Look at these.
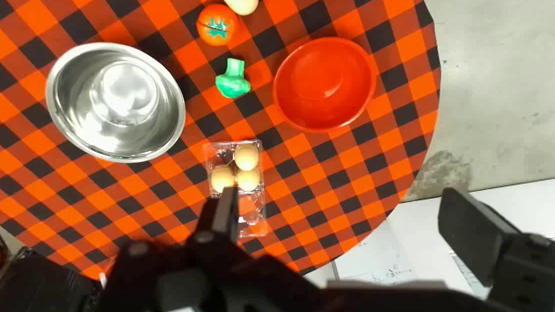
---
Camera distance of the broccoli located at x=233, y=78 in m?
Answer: 0.564
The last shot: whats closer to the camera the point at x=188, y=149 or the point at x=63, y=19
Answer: point at x=63, y=19
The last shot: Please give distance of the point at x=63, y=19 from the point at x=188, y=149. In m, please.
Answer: 0.276
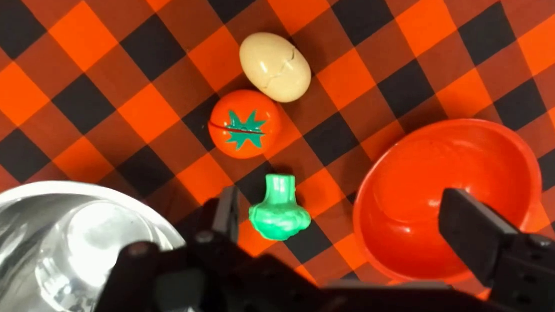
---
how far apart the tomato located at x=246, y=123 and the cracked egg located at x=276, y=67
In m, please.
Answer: 0.049
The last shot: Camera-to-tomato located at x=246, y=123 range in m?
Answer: 0.289
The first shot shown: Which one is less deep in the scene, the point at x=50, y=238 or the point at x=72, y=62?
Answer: point at x=72, y=62
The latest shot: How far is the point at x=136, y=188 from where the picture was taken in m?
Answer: 0.346
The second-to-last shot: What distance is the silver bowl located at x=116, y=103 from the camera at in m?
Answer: 0.592
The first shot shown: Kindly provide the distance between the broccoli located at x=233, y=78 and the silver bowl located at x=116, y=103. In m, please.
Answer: 0.200
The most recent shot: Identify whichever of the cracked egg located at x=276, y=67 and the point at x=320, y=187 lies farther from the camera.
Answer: point at x=320, y=187
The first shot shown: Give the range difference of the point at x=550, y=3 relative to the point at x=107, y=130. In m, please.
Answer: 0.662
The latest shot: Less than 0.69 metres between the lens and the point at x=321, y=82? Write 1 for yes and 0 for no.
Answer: 1
